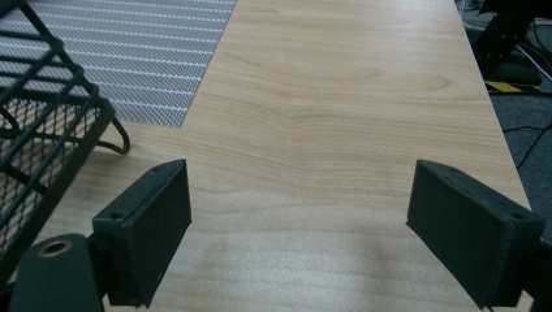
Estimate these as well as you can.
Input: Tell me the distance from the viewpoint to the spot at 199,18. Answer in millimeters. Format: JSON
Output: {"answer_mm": 209}
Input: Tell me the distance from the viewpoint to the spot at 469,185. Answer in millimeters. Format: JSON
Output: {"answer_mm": 72}
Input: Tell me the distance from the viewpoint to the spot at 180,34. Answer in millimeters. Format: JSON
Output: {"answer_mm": 198}
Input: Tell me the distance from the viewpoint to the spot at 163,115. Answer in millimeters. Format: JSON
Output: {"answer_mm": 157}
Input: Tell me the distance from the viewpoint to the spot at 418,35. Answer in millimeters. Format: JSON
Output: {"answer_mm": 198}
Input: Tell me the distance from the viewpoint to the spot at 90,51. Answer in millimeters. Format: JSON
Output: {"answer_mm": 188}
